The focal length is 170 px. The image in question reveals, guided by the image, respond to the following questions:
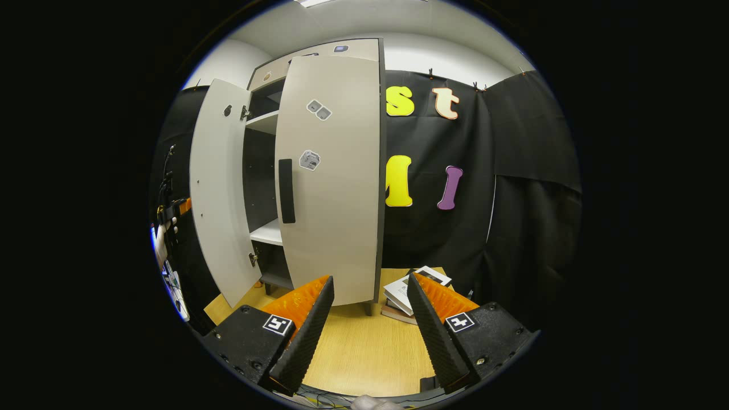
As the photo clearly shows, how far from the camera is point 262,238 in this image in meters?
0.49

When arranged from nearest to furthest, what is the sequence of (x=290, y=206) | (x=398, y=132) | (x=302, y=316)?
(x=302, y=316) → (x=290, y=206) → (x=398, y=132)

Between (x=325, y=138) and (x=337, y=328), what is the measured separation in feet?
2.18

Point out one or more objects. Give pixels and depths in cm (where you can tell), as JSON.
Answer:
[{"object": "pale cabinet", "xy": [319, 62]}, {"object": "wooden table", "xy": [364, 341], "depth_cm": 42.0}]

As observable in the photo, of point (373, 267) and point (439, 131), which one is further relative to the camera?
point (439, 131)

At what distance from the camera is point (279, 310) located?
8.4 centimetres

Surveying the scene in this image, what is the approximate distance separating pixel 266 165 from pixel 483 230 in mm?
1252

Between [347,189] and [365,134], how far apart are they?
15.8cm

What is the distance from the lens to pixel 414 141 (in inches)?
31.88

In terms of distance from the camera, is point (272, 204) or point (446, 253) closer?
point (272, 204)

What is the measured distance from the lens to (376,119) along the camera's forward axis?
1.129 ft

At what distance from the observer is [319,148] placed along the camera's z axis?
341 millimetres

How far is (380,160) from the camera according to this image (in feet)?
1.25

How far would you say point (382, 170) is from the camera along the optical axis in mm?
391

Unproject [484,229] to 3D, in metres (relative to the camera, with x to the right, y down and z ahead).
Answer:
(0.778, 0.081, 0.906)

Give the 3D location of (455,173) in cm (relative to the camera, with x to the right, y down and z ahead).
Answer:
(51.2, -29.1, 84.4)

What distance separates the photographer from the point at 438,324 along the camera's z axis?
70 mm

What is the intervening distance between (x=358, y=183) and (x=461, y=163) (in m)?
0.76
